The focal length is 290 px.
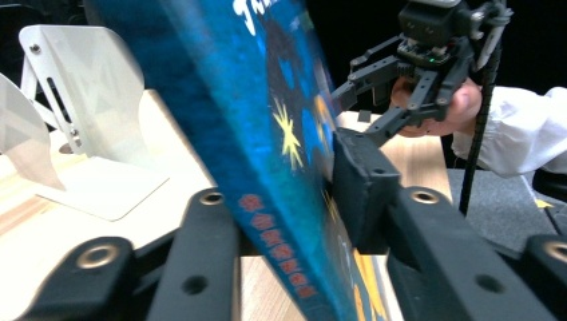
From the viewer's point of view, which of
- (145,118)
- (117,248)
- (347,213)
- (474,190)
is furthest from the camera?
(474,190)

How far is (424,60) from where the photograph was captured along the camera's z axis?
0.256 m

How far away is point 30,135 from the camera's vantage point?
0.288 metres

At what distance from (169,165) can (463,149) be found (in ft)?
1.213

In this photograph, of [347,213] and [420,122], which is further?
[420,122]

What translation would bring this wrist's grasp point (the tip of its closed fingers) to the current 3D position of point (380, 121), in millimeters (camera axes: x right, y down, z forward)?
(74, -28, 128)

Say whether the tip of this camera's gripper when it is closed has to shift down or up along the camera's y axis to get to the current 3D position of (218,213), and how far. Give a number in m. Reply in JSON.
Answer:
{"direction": "down", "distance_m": 0.018}

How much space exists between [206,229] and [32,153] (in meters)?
0.341

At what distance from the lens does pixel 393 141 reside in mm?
437

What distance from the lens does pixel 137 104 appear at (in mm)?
322

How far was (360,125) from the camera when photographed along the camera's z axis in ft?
1.586

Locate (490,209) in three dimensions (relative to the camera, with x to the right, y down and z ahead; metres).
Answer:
(0.915, 0.215, 1.277)

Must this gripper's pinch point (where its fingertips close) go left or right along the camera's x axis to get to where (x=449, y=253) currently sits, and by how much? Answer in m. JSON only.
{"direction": "right", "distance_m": 0.028}

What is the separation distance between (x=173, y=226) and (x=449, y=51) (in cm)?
30.5

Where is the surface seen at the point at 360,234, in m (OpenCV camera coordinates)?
(0.023, 0.022, 0.085)

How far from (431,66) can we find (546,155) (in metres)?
0.191

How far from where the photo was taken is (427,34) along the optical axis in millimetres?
248

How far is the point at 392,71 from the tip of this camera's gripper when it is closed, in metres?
0.214

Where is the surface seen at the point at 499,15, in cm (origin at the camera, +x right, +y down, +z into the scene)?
(17.6, -11.9, 23.6)

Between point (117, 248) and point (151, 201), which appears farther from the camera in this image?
point (151, 201)

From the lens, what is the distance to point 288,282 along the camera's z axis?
71mm

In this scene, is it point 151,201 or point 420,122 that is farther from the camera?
point 151,201

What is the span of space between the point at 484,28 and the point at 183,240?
29.1cm

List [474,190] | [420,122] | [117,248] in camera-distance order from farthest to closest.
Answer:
[474,190] → [420,122] → [117,248]

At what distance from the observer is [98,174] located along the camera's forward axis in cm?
36.6

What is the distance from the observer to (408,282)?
69 millimetres
